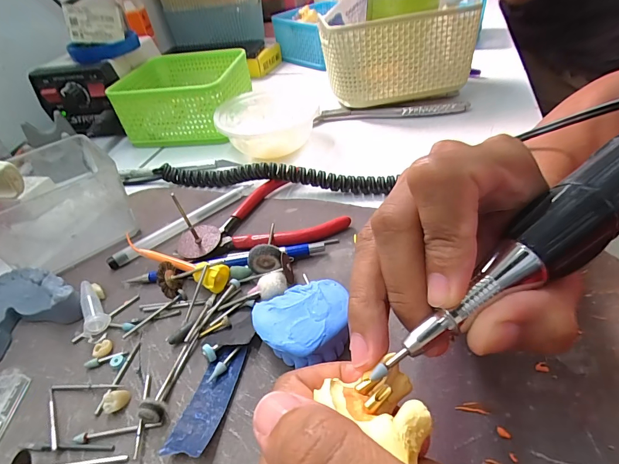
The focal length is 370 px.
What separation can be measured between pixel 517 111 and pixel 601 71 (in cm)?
80.4

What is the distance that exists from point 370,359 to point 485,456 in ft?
0.267

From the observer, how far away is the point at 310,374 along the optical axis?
5.36 inches

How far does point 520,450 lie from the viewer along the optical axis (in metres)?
0.155

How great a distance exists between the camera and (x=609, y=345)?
185mm

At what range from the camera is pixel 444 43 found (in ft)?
1.222

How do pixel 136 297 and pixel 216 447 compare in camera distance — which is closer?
pixel 216 447

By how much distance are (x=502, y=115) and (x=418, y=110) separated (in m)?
0.089

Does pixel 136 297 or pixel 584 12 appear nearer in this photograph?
pixel 136 297

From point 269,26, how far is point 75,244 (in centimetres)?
55.0

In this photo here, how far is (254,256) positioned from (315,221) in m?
0.069

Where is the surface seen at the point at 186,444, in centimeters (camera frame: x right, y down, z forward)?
(-5.6, 9.7, 16.5)

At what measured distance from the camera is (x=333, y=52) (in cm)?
38.1

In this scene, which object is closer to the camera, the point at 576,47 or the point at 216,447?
the point at 216,447

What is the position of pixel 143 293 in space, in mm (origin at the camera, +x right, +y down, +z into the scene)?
(-112, 42, 248)

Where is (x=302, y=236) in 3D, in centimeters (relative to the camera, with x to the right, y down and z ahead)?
(-0.5, 0.3, 26.6)

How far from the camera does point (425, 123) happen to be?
39.5 cm

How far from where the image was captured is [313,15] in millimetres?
556

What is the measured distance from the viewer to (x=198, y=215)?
0.996 feet

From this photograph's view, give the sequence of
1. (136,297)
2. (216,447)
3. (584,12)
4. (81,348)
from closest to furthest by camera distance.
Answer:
(216,447) < (81,348) < (136,297) < (584,12)

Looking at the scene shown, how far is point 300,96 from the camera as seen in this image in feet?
1.911

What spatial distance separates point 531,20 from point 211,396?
1.123 metres

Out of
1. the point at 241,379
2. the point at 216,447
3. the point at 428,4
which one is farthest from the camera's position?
the point at 428,4
